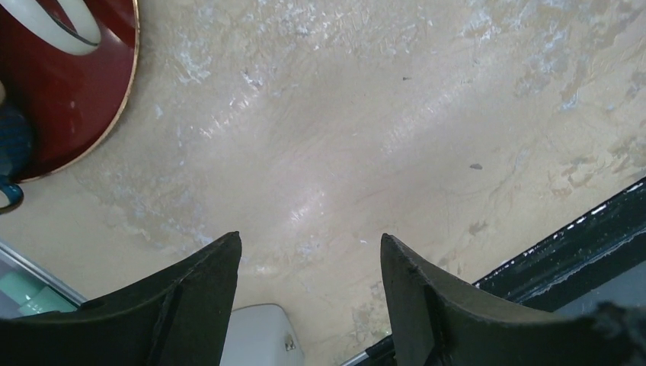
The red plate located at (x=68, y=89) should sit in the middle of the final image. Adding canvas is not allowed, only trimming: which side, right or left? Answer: Right
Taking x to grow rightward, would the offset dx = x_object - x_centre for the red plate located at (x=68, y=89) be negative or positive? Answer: Negative
